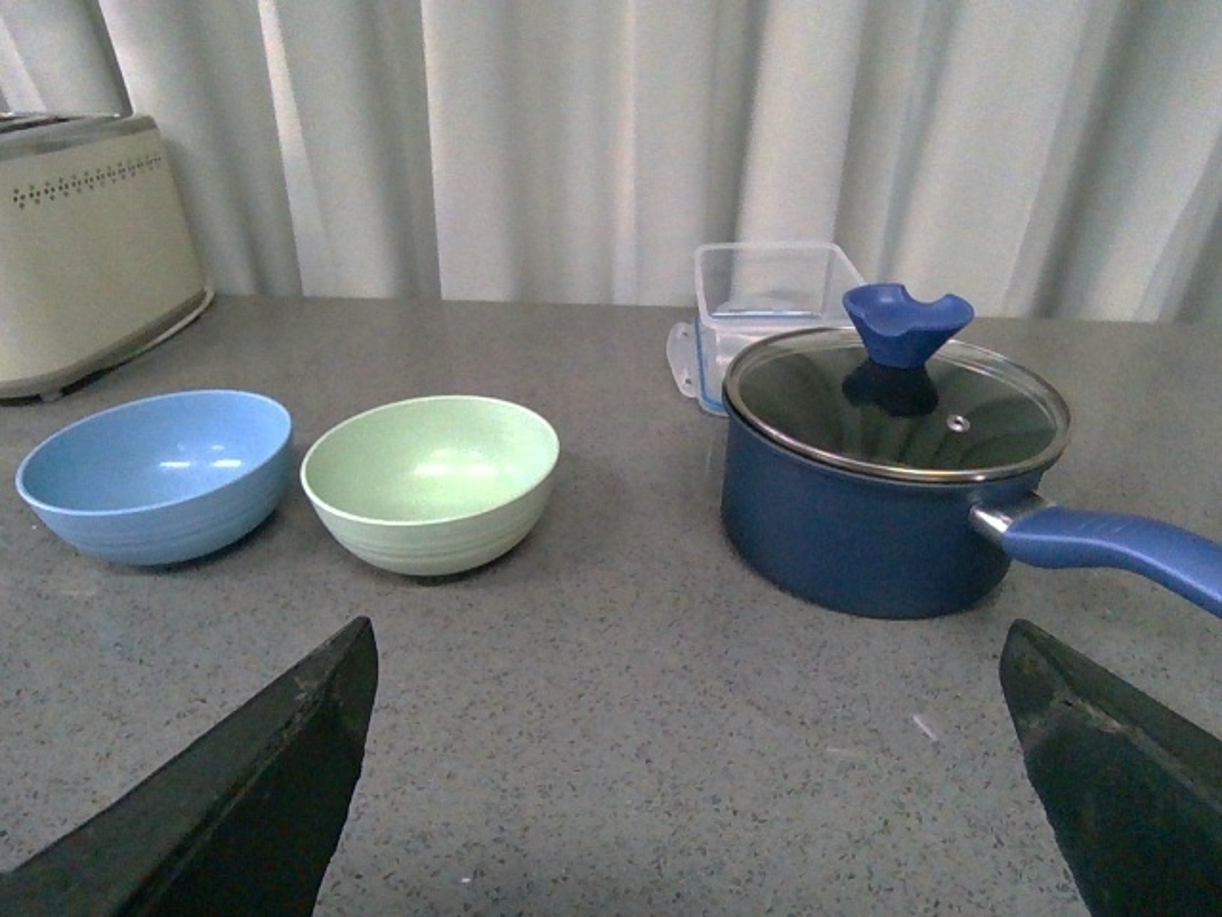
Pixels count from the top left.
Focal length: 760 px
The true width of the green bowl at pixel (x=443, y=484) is 125 millimeters.
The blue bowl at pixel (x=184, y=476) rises 56 millimeters from the tabletop.
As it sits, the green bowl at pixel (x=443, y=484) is 57 millimeters tall.
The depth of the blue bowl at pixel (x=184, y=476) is 464 millimeters.
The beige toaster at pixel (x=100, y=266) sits 613 millimeters from the camera.
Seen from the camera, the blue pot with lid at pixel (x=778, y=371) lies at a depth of 411 millimeters.
